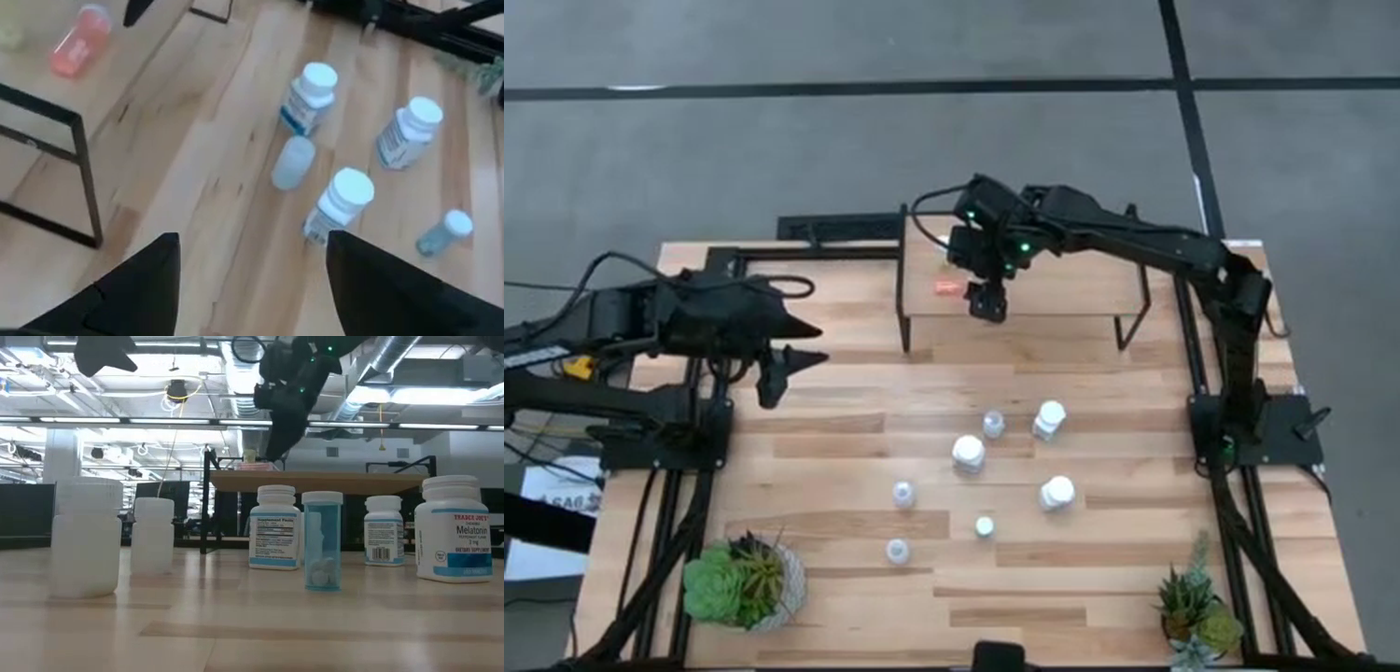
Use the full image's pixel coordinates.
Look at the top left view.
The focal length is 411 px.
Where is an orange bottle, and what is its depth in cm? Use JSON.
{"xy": [81, 41], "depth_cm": 32.6}
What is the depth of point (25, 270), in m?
0.37
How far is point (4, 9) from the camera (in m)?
0.29
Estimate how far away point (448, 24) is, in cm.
64.8
